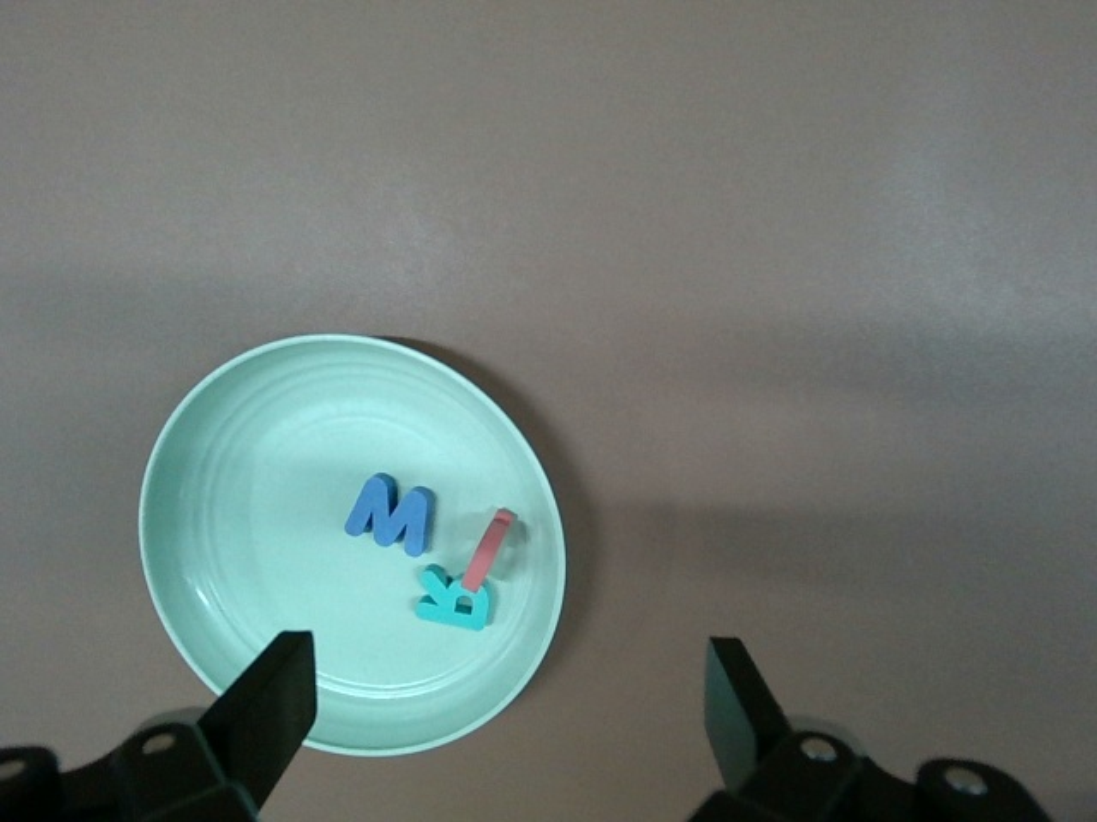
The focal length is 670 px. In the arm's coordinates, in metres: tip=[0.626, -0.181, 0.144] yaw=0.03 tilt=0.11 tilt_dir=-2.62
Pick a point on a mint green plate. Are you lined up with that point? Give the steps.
Mint green plate: pixel (261, 463)
Where the gripper would land: (557, 524)
Gap right in the picture ≈ -0.144 m
Gap up in the picture ≈ 0.022 m
Picture right, in the arm's axes = (cos(yaw), sin(yaw)) = (cos(0.03), sin(0.03)) = (1.000, 0.030)
Picture up, in the arm's axes = (-sin(yaw), cos(yaw)) = (-0.030, 1.000)
Move = gap right × picture right + gap up × picture up = -0.144 × (1.000, 0.030) + 0.022 × (-0.030, 1.000) = (-0.145, 0.018) m
New position = tip + move = (0.626, -0.181) + (-0.145, 0.018) = (0.481, -0.163) m
Distance to move = √((-0.145)² + 0.018²) = 0.146 m
Lined up (within 0.02 m)? 0.146 ≥ 0.02, so no
